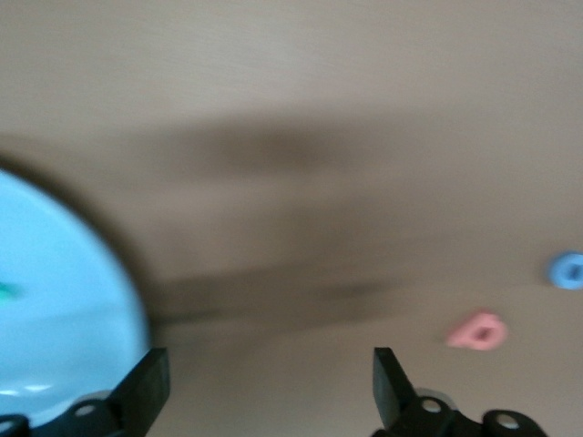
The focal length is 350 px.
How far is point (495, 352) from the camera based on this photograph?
24.4 centimetres

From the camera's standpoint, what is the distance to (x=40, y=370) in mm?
211

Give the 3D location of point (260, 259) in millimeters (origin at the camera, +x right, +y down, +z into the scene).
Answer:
(-20, 22, 208)

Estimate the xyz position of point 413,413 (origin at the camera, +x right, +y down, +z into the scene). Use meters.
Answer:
(0.034, 0.055, 0.101)

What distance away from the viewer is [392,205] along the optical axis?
203 millimetres

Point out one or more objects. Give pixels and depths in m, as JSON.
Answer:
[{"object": "teal letter", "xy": [8, 291], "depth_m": 0.194}]

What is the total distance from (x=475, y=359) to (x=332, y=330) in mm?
106

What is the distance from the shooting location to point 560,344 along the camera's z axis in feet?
0.807

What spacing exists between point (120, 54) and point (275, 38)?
0.245 ft

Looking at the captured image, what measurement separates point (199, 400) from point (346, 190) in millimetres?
170

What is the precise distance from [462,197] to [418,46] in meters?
0.087

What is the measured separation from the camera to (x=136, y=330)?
0.187 metres

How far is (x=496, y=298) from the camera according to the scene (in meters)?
0.230

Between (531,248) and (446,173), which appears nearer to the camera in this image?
(446,173)

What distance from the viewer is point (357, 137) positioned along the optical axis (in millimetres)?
190

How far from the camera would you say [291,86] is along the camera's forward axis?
17.9 cm

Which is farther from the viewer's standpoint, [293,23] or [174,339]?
[174,339]

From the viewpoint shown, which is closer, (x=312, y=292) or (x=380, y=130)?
(x=380, y=130)
